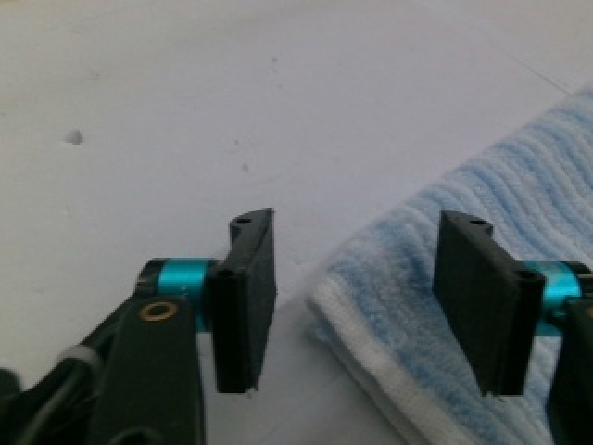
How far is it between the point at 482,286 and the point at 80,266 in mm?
104

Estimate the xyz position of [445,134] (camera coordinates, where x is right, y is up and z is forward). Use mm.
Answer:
(60, 35, 158)

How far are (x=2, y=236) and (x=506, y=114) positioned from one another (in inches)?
7.42

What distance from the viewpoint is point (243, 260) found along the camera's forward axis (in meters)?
0.073

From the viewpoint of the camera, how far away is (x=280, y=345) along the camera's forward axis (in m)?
0.106

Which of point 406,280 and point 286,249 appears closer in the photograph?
point 406,280

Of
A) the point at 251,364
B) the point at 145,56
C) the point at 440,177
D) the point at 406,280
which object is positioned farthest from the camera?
the point at 145,56

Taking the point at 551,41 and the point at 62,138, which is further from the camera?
the point at 551,41

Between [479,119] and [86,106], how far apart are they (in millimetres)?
154

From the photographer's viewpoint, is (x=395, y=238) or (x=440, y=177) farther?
(x=440, y=177)

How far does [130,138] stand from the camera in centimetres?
14.3

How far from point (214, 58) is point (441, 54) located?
0.350 feet

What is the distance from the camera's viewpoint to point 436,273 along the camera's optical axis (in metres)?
0.096

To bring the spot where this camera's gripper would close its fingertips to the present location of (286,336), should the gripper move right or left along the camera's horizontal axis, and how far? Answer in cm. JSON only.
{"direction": "left", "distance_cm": 1.8}

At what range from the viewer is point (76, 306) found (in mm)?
108

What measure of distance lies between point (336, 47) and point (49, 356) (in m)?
0.162

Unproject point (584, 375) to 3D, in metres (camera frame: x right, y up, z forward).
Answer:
(0.044, -0.023, 0.058)

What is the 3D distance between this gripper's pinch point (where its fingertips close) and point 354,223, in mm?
19

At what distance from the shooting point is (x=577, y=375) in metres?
0.061

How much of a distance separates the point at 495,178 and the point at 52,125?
150mm

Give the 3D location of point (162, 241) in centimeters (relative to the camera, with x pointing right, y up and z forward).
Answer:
(-3.9, -0.6, 12.1)

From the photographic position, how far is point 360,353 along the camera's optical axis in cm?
10.1

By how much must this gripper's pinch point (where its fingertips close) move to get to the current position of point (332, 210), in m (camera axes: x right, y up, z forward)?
(-0.004, 0.011, 0.019)

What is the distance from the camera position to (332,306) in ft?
0.327

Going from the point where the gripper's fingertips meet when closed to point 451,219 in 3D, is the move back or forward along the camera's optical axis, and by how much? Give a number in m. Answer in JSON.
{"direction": "back", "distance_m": 0.021}

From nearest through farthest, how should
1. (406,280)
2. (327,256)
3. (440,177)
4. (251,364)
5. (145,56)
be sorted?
(251,364), (406,280), (327,256), (440,177), (145,56)

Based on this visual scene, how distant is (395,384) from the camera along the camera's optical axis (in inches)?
3.82
